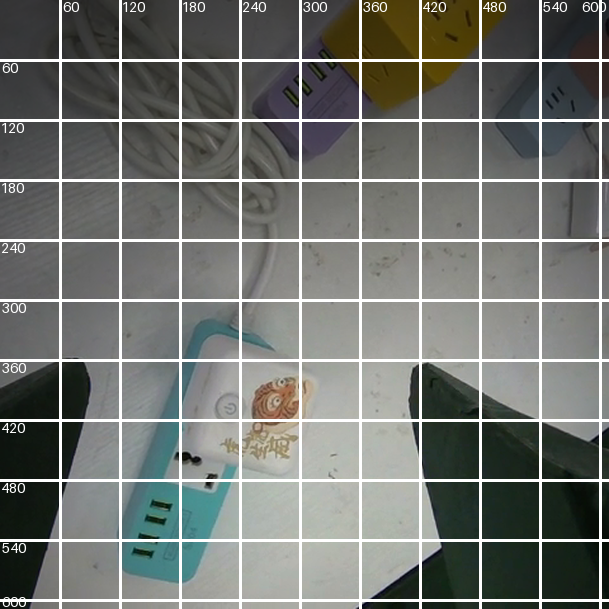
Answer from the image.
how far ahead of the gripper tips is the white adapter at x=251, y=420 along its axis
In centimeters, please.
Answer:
4.8 centimeters
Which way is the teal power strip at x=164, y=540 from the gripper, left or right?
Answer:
left
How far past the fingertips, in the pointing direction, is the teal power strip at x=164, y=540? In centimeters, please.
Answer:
2.0 centimeters
